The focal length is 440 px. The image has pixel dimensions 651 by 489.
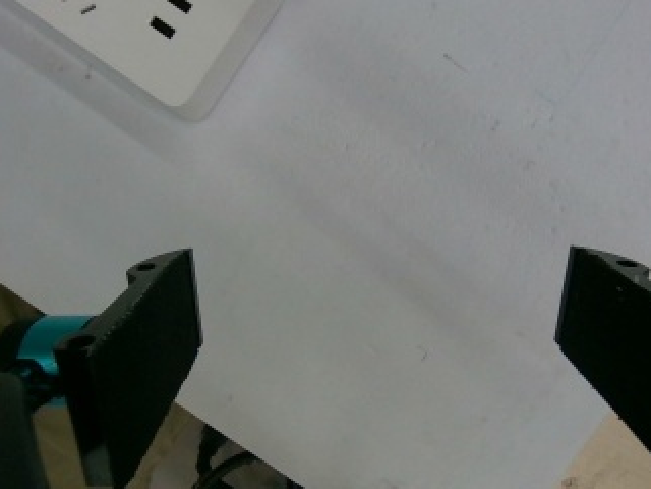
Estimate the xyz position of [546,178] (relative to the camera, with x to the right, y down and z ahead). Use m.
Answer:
(0.118, -0.035, 0.234)

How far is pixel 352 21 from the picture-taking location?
232mm

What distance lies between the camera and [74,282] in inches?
9.57

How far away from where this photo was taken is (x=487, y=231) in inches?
9.28

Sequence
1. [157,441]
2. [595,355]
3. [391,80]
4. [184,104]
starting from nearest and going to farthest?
[595,355], [184,104], [391,80], [157,441]

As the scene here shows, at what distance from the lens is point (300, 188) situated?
23.7cm

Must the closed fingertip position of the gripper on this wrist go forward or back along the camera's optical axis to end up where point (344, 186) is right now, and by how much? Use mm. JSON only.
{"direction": "forward", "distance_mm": 124}

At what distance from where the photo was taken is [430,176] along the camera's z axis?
9.25 inches

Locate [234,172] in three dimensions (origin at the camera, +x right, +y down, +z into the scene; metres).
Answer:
(-0.048, -0.039, 0.238)

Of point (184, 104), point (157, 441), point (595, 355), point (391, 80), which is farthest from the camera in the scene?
point (157, 441)

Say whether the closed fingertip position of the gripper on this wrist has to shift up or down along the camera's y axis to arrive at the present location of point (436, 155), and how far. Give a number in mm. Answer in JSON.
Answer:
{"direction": "up", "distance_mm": 54}

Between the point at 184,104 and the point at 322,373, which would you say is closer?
the point at 184,104

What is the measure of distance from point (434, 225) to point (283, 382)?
11.8 centimetres

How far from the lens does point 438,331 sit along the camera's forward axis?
23.9 centimetres

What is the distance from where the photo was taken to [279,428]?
244 mm

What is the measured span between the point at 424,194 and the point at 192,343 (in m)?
0.164

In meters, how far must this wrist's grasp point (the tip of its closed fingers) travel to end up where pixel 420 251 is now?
0.131

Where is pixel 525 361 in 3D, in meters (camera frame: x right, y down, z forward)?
(0.109, 0.064, 0.239)

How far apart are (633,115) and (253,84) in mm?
203

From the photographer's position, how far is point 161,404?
8.4cm

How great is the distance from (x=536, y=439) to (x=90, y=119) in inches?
11.77

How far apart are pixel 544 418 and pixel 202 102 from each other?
24.7cm

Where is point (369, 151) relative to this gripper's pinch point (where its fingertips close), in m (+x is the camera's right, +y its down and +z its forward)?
(0.013, -0.056, 0.123)

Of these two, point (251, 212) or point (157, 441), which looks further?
point (157, 441)

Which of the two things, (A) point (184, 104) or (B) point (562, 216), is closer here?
(A) point (184, 104)

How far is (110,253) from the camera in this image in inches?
9.52

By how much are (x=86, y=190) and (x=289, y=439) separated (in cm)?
17.5
